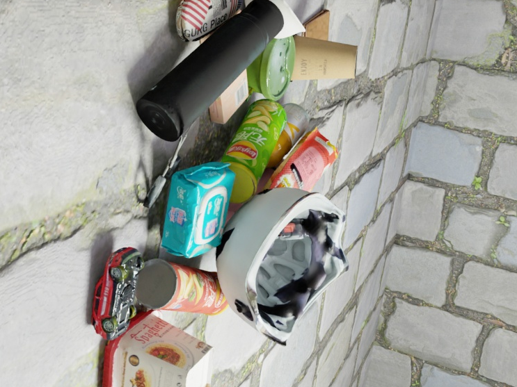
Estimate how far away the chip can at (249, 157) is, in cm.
102.2
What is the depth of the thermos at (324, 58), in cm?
118.9
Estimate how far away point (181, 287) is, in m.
0.926
